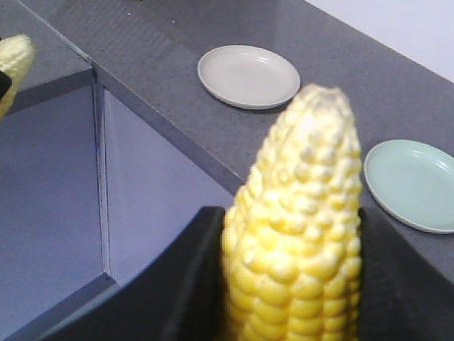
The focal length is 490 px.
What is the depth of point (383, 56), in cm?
114.1
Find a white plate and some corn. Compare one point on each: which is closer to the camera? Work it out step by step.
White plate: at (249, 78), depth ≈ 95.7 cm
Corn: at (290, 235), depth ≈ 10.0 cm
Comparison: 10.0 < 95.7
Answer: corn
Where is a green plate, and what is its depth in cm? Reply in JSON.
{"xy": [417, 182], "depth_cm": 81.9}
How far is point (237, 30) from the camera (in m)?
1.095
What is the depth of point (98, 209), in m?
1.200
